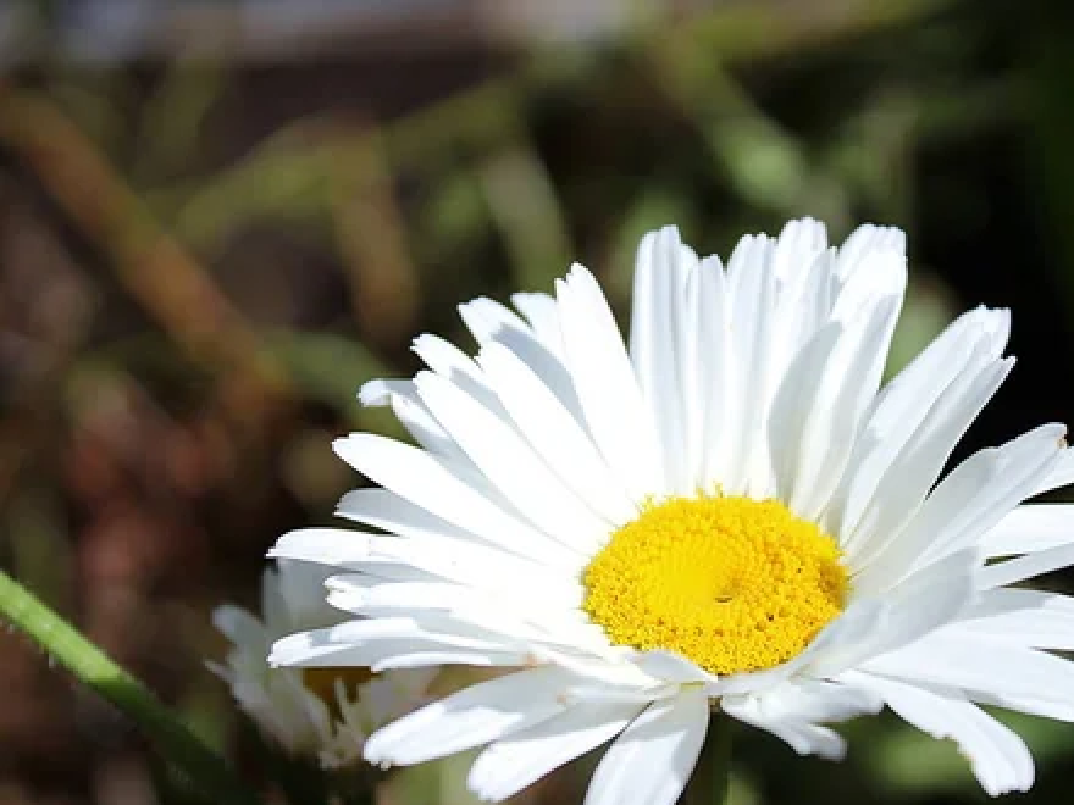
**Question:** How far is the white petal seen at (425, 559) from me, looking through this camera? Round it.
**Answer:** 8in

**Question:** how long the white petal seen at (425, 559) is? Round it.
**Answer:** 1in

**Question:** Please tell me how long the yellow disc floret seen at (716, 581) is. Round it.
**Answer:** 1in

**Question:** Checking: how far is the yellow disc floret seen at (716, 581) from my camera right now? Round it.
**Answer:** 9in

